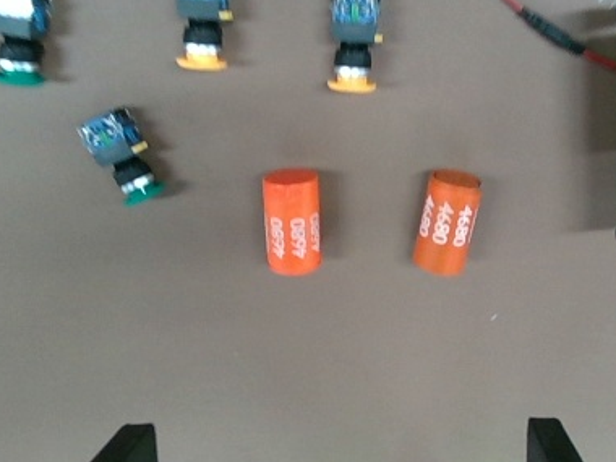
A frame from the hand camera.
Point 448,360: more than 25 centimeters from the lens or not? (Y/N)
Y
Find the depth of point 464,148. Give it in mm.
Looks like 517 millimeters.
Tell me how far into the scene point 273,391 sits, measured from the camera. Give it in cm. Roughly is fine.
It's 64 centimeters away.
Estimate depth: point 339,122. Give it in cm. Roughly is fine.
Depth: 52 centimeters.
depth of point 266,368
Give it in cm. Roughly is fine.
63 centimeters, roughly.
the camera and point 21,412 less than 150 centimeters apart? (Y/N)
Y
